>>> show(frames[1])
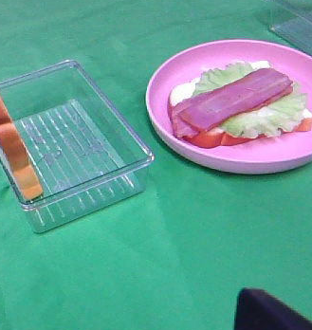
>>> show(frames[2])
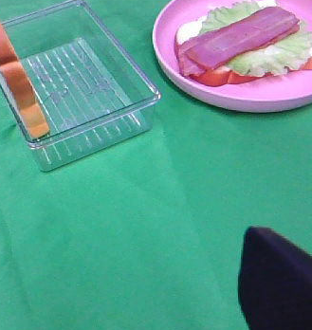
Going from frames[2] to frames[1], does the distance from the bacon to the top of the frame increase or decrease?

increase

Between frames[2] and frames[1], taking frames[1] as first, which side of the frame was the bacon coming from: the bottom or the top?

the bottom

